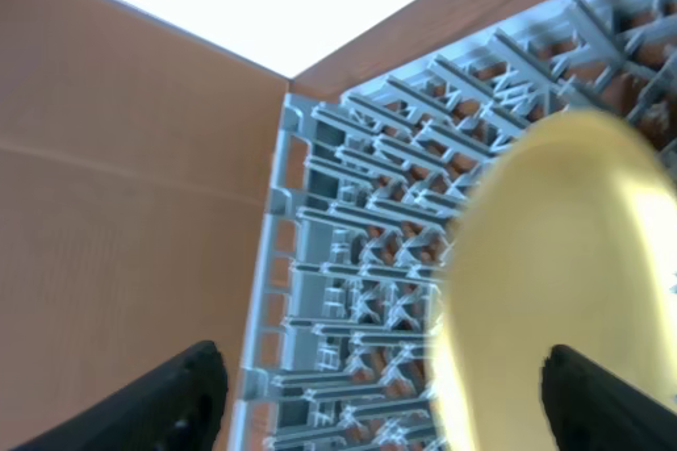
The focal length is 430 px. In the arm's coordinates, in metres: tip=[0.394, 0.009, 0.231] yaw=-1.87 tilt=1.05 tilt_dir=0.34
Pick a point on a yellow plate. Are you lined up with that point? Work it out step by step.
Yellow plate: at (573, 247)
Spot straight below the gripper: (637, 362)
Gap right in the image ≈ -0.010 m
Gap up in the image ≈ 0.055 m
Image right, in the arm's axes = (cos(yaw), sin(yaw)) = (cos(-1.87), sin(-1.87)) = (-0.295, -0.956)
Image up, in the arm's axes = (-sin(yaw), cos(yaw)) = (0.956, -0.295)
Move = gap right · image right + gap up · image up = -0.010 · (-0.295, -0.956) + 0.055 · (0.956, -0.295) = (0.056, -0.007) m
Target = tip + move = (0.394, 0.009) + (0.056, -0.007) = (0.450, 0.002) m
Distance to move = √(0.056² + (-0.007)²) = 0.056 m
Lined up (within 0.02 m)? 0.056 ≥ 0.02, so no
